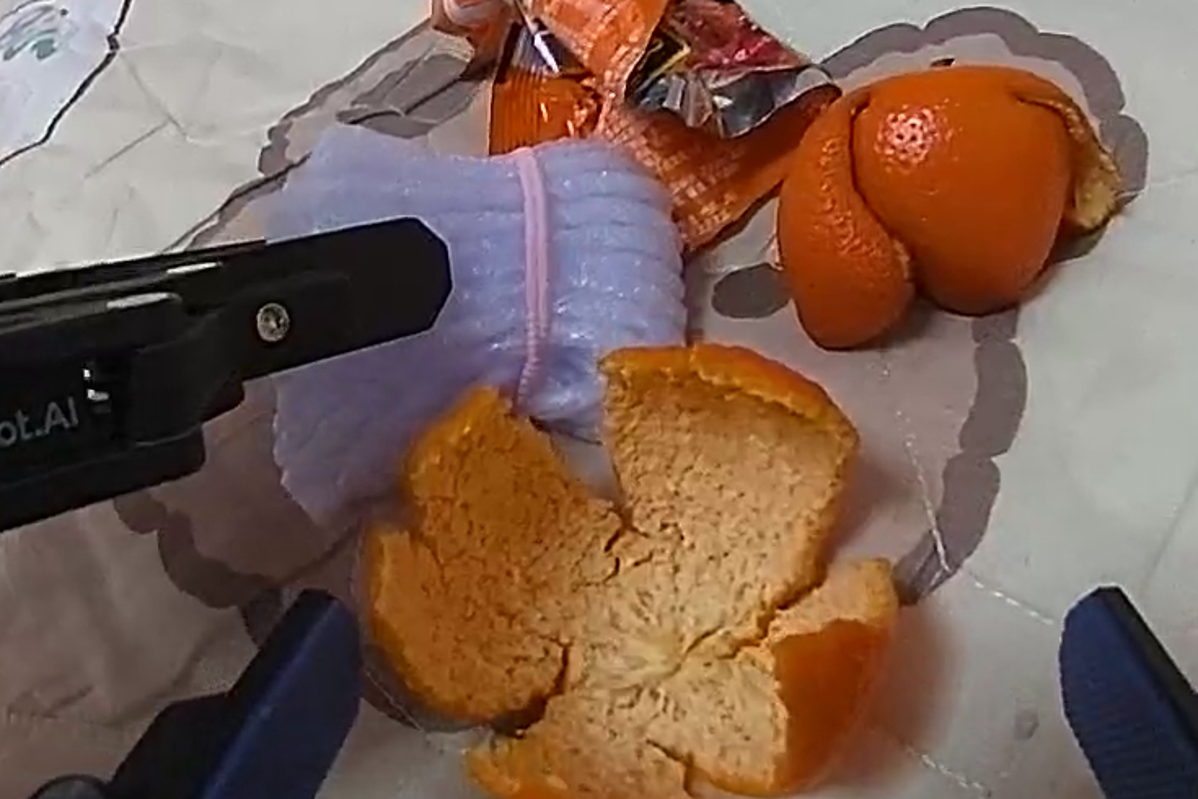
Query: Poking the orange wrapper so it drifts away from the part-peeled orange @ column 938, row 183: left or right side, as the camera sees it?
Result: right
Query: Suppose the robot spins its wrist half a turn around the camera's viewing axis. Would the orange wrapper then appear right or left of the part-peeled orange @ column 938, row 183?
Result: right
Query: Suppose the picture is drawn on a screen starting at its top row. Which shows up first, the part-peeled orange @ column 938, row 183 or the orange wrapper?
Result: the orange wrapper
